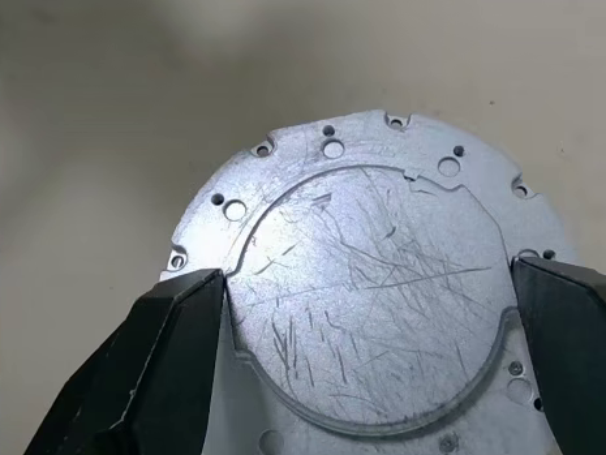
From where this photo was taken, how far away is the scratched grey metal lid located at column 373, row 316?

97 mm

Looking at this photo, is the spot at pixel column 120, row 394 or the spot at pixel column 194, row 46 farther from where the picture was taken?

The spot at pixel column 194, row 46

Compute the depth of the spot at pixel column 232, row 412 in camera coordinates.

94 mm

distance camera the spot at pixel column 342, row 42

170 mm

